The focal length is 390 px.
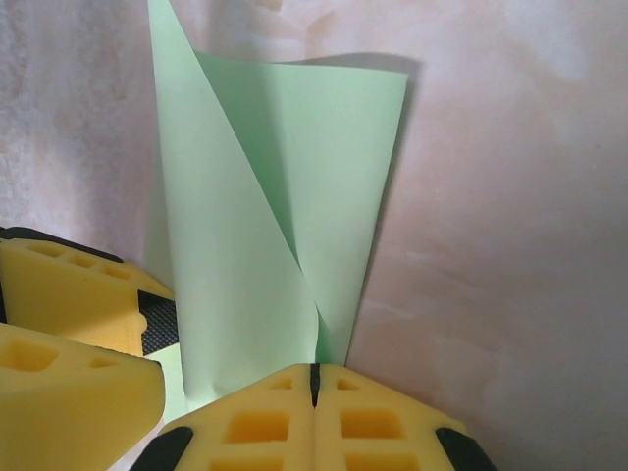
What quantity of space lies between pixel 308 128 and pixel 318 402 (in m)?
0.06

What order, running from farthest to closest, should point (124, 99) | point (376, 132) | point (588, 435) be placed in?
point (124, 99), point (376, 132), point (588, 435)

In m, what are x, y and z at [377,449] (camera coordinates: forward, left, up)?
(0.058, -0.010, -0.032)

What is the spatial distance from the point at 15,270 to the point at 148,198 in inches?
1.87

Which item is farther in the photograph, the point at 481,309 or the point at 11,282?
the point at 11,282

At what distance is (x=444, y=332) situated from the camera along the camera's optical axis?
75mm

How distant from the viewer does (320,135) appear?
0.09 metres

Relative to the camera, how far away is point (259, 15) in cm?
10.0

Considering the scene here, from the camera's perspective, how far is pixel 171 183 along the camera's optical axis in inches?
4.48

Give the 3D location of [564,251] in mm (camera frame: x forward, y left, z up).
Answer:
(61, -40, -2)

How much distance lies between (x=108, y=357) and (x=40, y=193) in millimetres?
192

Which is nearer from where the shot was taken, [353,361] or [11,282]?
[353,361]

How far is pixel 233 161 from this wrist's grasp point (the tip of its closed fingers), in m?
0.06

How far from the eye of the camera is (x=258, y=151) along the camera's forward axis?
0.337 ft

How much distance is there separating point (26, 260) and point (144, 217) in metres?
0.04

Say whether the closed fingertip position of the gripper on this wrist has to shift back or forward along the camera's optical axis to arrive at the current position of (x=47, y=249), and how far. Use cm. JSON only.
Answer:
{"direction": "forward", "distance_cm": 3.9}

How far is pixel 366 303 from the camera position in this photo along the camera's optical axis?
3.38 inches

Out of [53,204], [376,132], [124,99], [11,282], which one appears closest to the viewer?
[376,132]

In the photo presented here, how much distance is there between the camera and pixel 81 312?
0.13 m

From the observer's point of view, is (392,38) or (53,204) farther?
(53,204)

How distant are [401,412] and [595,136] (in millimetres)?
55

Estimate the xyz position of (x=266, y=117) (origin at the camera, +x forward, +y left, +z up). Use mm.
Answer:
(101, 13, 32)

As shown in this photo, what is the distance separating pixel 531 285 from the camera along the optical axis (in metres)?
0.06

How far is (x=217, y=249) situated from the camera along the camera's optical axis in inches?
4.16

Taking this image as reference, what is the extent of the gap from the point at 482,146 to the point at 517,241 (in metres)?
0.02

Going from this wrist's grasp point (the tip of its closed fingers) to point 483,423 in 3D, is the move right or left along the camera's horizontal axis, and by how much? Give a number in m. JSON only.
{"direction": "right", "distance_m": 0.031}

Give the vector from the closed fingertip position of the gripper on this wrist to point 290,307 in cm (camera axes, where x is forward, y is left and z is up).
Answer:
(0.3, 0.6, 1.8)
